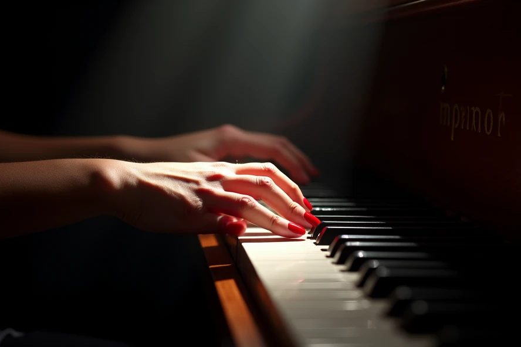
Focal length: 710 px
Tip to tip, the black piano key seen at [412, 239] measures about 9 cm.
